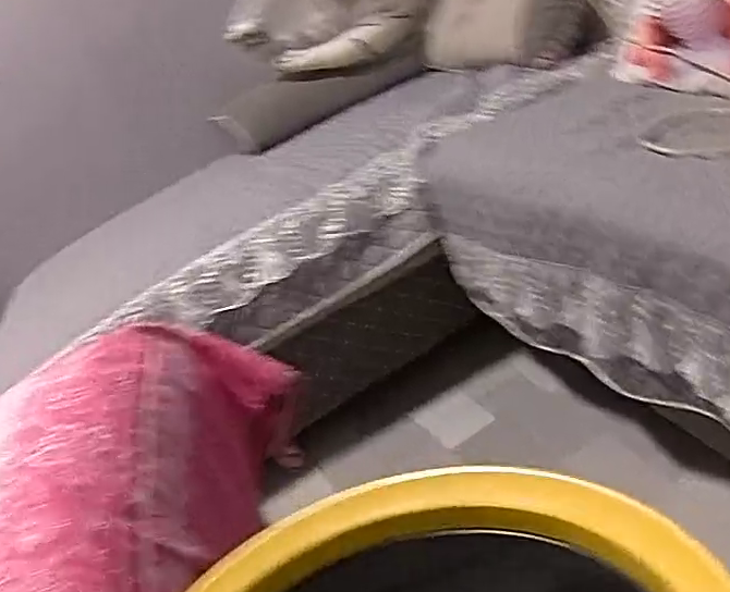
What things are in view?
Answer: A grey sofa with ruffled covers, some cushions, pink fabric, a patterned floor and a round black object with a yellow rim are in view.
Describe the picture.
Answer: A blurry indoor view shows a grey, lace-trimmed corner sofa against a plain wall, with pink fabric and a yellow-rimmed black object in the foreground.
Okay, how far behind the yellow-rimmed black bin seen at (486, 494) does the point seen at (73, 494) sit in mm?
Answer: about 114 mm
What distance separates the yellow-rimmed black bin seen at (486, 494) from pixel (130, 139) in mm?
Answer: about 1869 mm
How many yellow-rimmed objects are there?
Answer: Just one.
